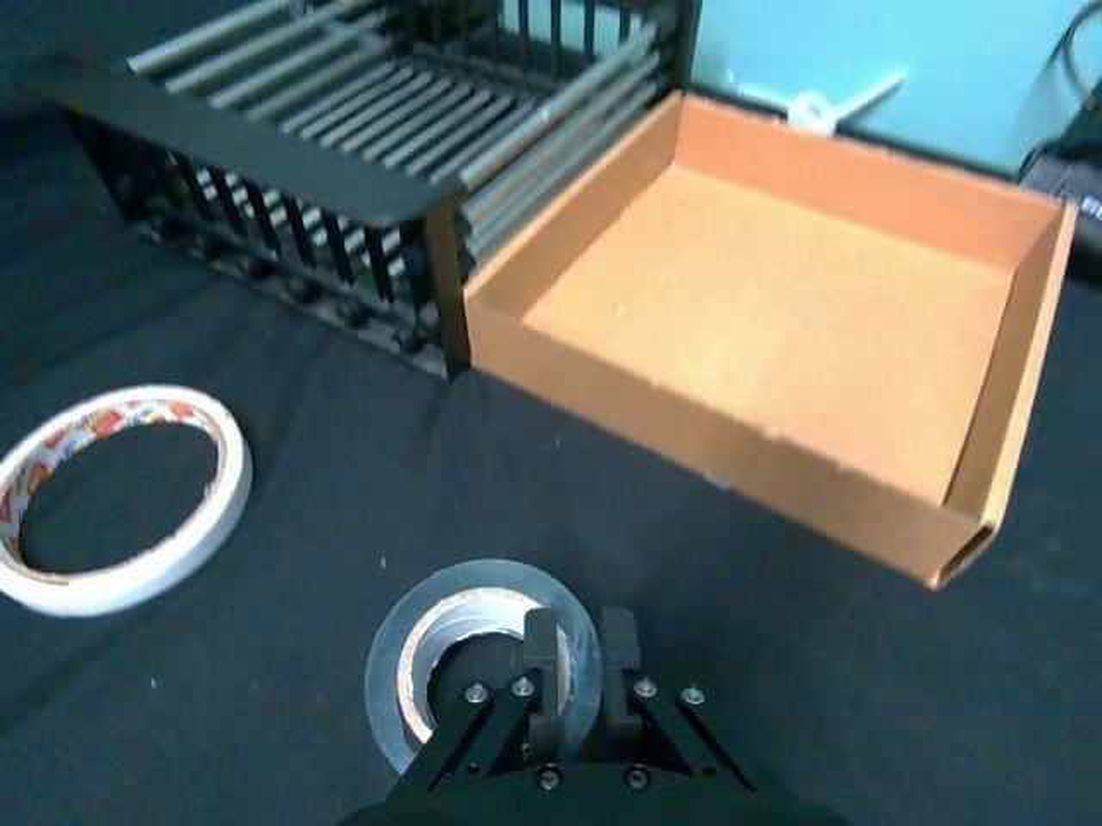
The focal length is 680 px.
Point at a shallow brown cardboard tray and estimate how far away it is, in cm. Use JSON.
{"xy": [810, 317], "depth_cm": 31.2}
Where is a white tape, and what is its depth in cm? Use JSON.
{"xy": [109, 589], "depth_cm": 22.0}
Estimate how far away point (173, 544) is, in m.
0.229
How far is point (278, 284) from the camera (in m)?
0.325
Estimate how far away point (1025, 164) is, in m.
0.328
